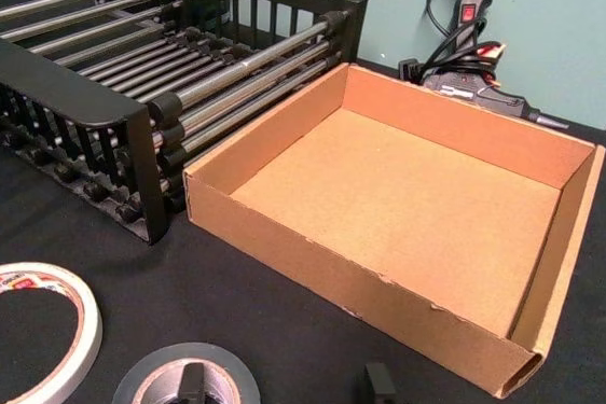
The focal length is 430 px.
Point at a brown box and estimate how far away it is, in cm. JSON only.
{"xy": [426, 210], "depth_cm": 29.1}
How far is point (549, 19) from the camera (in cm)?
35.3
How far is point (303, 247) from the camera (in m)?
0.220
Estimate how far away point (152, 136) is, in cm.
22.9
